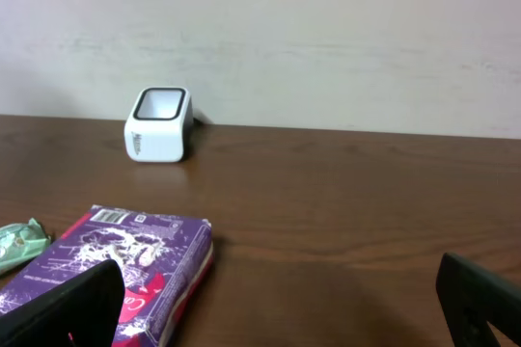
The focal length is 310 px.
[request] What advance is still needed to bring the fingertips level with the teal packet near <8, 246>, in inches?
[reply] 6.4
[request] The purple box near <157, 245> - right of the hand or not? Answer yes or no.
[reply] No
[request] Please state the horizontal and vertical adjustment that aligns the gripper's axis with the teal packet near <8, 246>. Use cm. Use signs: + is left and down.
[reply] [25.0, 11.3]
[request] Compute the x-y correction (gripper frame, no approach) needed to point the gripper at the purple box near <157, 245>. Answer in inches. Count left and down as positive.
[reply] [3.7, 3.5]
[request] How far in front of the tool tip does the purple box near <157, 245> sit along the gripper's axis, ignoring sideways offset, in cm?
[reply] 13.3
